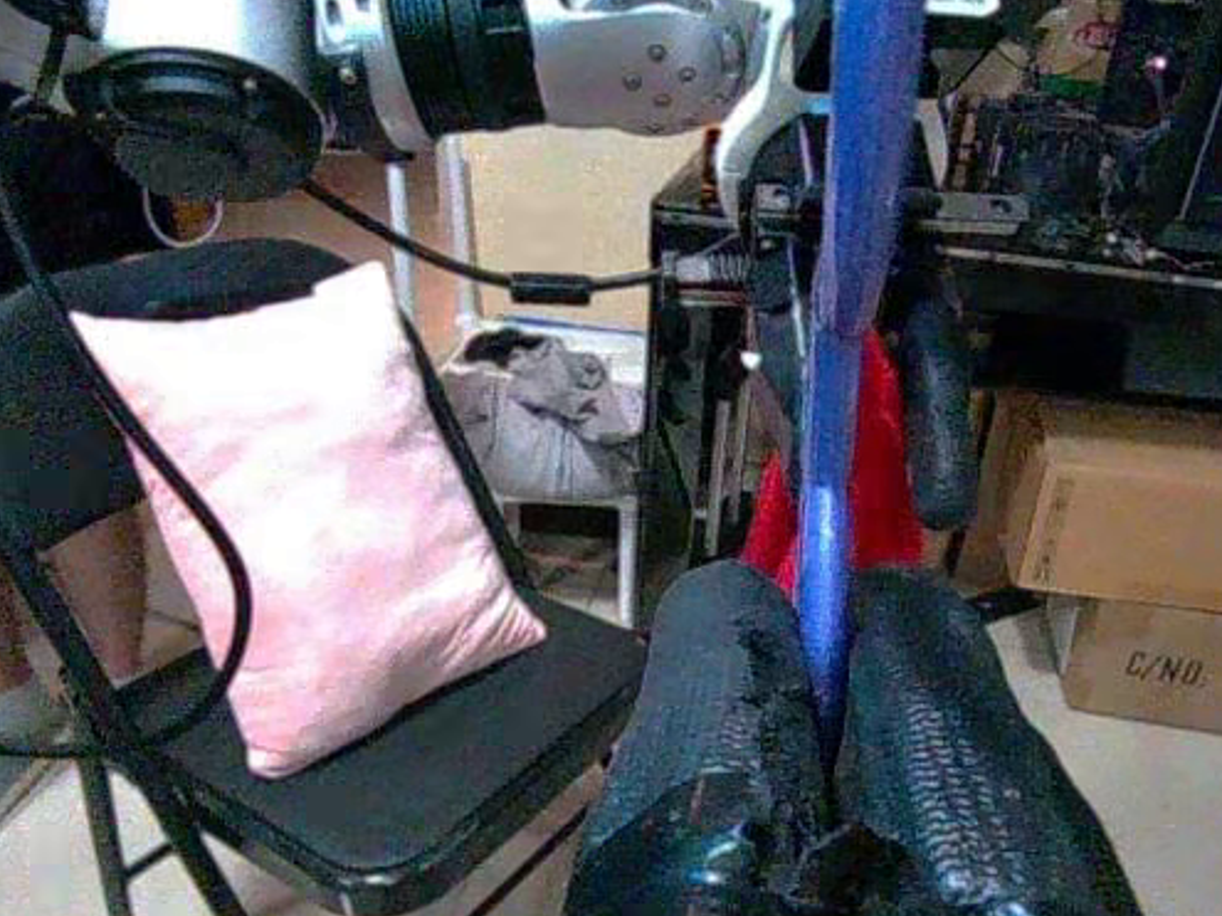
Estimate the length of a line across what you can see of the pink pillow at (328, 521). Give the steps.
Actual size ≈ 35.0 cm
Opposite edges: (248, 314), (400, 708)
Size in the image = √((400 − 248)² + (708 − 314)²) = 422 px
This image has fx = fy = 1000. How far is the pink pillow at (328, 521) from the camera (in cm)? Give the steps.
Depth = focal length × actual size ÷ size in the image = 1000 × 35.0 ÷ 422 = 82.9 cm
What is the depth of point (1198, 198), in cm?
108.5
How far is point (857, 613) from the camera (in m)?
0.081
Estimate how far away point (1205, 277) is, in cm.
112.8
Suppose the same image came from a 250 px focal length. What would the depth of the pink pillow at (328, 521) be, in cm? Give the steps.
Depth = focal length × actual size ÷ size in the image = 250 × 35.0 ÷ 422 = 20.7 cm
